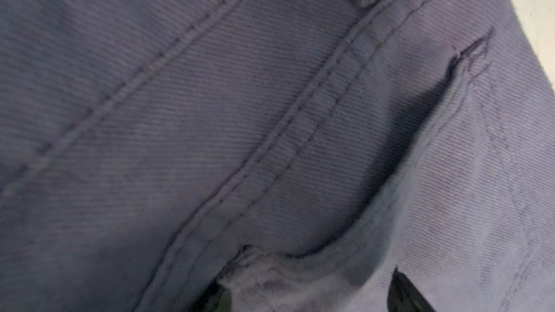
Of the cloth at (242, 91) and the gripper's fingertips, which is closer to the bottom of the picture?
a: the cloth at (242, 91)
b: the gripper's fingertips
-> b
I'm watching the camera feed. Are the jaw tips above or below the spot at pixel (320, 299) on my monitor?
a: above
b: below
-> a
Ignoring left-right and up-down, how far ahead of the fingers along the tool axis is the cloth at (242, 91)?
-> 0.012 m
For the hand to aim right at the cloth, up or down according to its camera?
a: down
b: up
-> b
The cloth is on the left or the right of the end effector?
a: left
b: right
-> a
